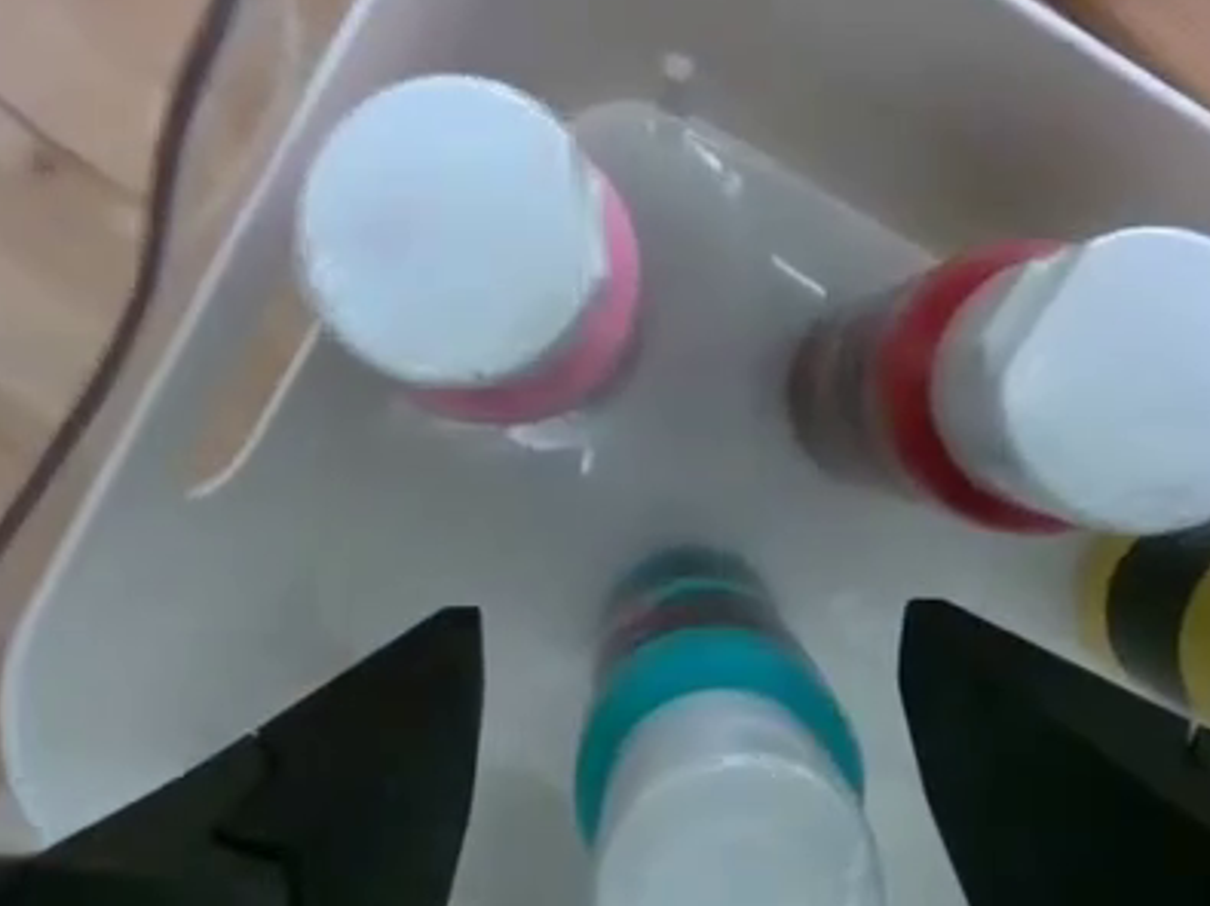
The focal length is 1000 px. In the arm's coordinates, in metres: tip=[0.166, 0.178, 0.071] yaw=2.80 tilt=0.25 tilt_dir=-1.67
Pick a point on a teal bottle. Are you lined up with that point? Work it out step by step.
Teal bottle: at (724, 778)
Spot straight below the gripper: (714, 663)
Error right in the image ≈ 0.001 m
Error up in the image ≈ -0.005 m
Image right, in the arm's axes = (cos(yaw), sin(yaw)) = (cos(2.80), sin(2.80)) = (-0.942, 0.335)
Image up, in the arm's axes = (-sin(yaw), cos(yaw)) = (-0.335, -0.942)
Move = error right × image right + error up × image up = 0.001 × (-0.942, 0.335) + (-0.005) × (-0.335, -0.942) = (0.001, 0.005) m
Target = tip + move = (0.166, 0.178) + (0.001, 0.005) = (0.167, 0.183) m
Length of the move = √(0.001² + 0.005²) = 0.005 m
Lined up (within 0.02 m)? 0.005 < 0.02, so yes
